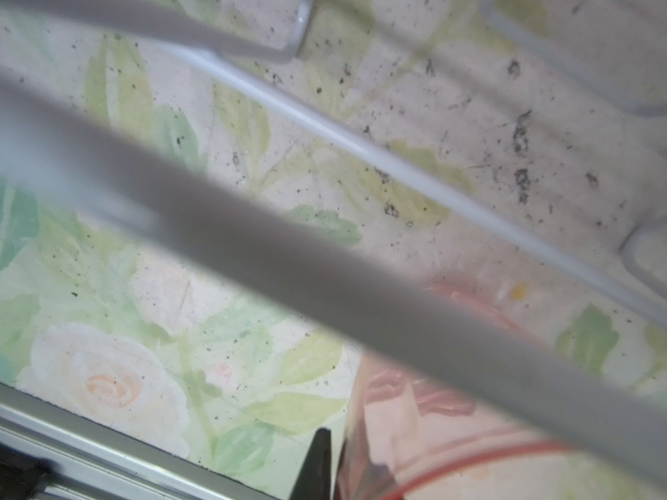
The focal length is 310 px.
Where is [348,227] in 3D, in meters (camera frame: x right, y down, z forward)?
(0.007, -0.008, 0.130)

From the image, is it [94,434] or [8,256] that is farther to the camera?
[94,434]

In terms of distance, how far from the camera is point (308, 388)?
154 millimetres

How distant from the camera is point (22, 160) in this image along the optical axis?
0.134m

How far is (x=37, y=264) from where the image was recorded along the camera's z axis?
14.7cm

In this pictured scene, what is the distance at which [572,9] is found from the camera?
4.10 inches

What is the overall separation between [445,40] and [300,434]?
0.181 m

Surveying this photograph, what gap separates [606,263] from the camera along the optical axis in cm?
12.4

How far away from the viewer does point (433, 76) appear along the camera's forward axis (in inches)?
4.44

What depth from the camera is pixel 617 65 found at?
0.350ft

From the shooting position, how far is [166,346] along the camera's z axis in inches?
6.05

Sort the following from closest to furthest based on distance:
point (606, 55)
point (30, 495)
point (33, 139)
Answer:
point (606, 55), point (33, 139), point (30, 495)

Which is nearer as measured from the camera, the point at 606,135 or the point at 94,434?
the point at 606,135

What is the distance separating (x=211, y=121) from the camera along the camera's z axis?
124 mm

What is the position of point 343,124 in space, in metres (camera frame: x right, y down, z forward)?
(0.004, -0.044, 0.120)

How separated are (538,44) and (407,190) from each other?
6.2cm

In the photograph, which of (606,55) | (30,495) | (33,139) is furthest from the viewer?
(30,495)

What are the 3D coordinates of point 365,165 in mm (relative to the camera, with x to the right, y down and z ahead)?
(13, -31, 123)

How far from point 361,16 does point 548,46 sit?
0.214ft

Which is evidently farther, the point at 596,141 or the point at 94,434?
the point at 94,434
